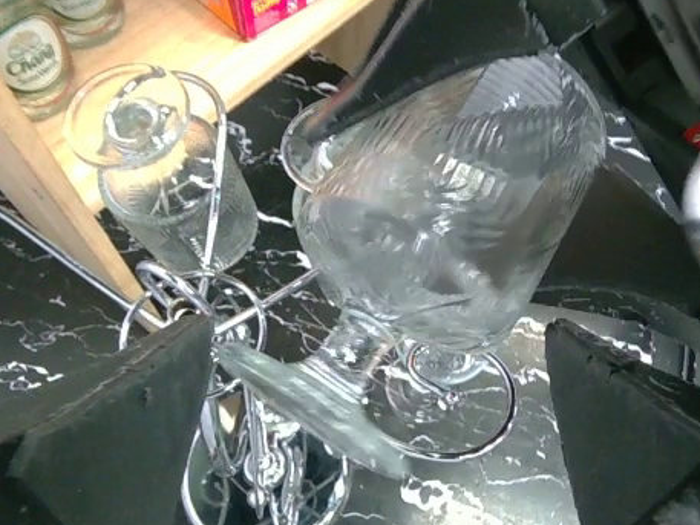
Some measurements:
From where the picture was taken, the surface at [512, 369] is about 0.57 m away.
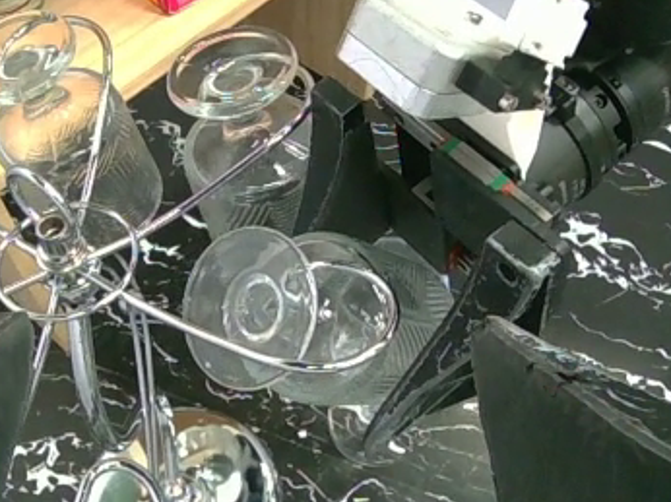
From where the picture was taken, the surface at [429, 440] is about 0.58 m away.
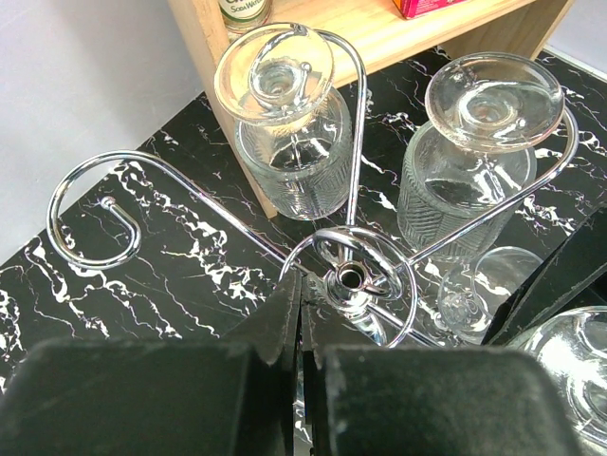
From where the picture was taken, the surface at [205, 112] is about 0.59 m away.
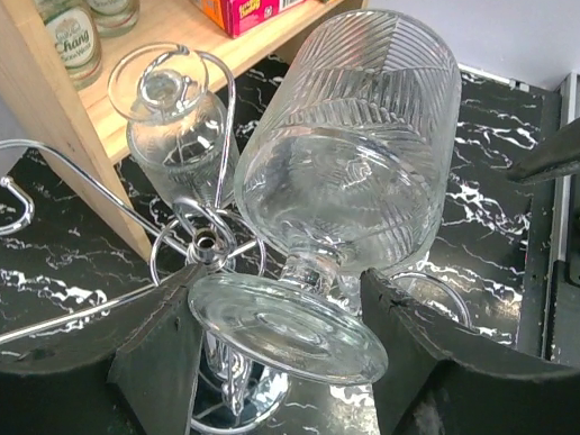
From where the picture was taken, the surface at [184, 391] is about 0.12 m away.
